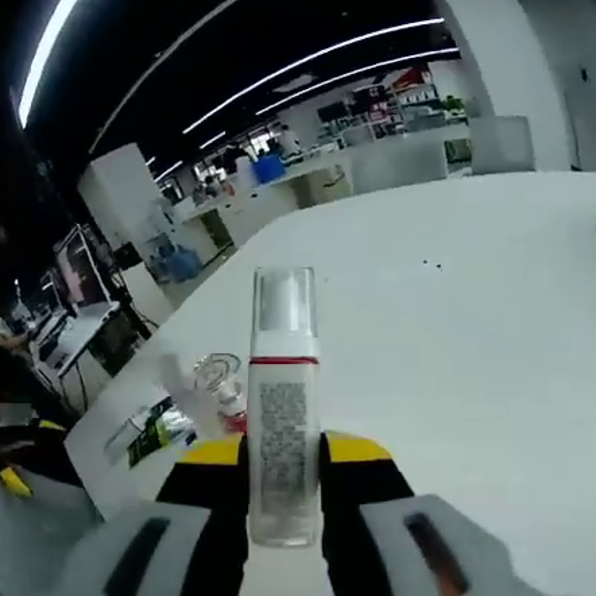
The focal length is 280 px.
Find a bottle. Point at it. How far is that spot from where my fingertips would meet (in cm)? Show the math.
Where the fingertips would meet: at (310, 424), depth ≈ 12.8 cm
Bottle: at (285, 347), depth ≈ 10.7 cm
Forward = object depth - fingertip depth = 10.7 - 12.8 = -2.1 cm
Right of the fingertips ≈ -1.2 cm
Down from the fingertips ≈ -4.1 cm
Straight-line distance = sqrt(forward^2 + right^2 + down^2) = sqrt((-2.1)^2 + (-1.2)^2 + (-4.1)^2) = 4.8 cm
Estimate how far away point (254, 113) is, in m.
4.725
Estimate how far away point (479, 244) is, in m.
0.429
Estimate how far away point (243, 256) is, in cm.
93.6
